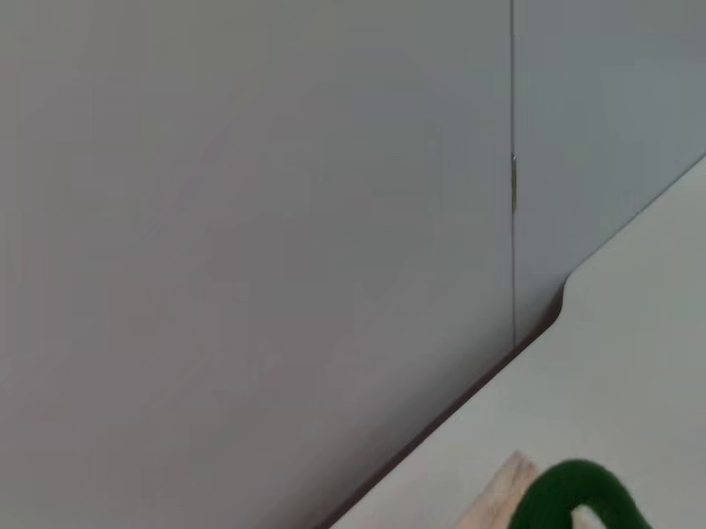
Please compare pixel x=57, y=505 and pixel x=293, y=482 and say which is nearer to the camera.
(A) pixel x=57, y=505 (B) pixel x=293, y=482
(A)
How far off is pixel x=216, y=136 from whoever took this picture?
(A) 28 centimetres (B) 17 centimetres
(A)
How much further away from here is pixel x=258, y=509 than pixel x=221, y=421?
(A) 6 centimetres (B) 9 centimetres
(A)
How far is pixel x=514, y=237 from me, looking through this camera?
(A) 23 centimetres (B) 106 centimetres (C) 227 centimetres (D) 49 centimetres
(D)
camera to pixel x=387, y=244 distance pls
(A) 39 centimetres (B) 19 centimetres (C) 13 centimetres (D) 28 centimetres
(A)
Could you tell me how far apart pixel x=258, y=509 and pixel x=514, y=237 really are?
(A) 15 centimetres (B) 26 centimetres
(B)
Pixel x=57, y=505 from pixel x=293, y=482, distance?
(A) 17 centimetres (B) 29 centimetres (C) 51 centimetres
(A)
